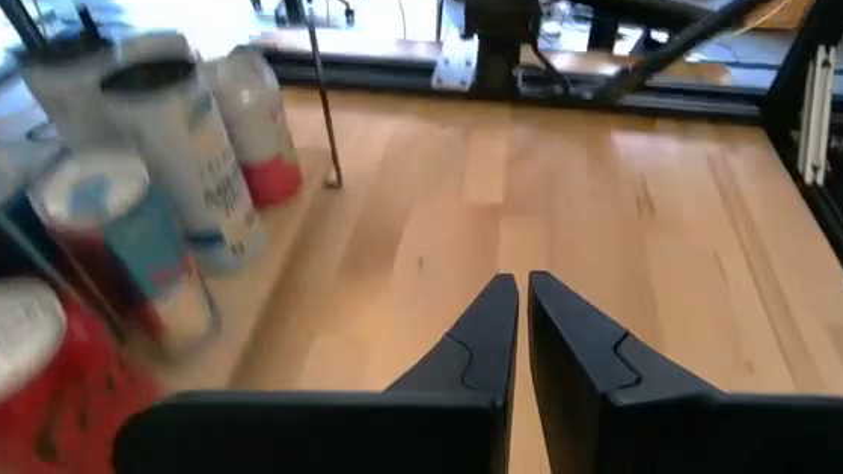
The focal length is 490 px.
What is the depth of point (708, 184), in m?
0.542
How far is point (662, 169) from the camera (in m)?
0.557
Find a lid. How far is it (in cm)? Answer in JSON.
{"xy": [24, 320], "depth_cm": 20.4}
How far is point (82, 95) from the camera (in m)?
0.300
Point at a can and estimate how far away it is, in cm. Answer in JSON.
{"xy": [156, 91], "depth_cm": 28.0}
